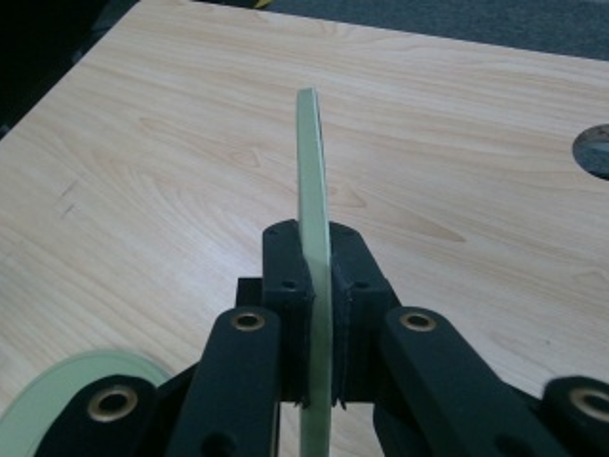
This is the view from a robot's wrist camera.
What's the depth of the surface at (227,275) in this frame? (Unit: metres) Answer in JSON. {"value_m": 0.304}
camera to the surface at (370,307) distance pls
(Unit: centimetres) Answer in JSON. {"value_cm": 8.0}
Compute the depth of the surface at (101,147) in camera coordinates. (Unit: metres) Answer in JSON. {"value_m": 0.402}
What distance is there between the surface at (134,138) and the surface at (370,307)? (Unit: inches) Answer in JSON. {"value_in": 15.0}
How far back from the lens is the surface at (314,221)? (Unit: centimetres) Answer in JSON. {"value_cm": 9.7}
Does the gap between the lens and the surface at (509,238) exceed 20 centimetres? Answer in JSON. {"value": true}
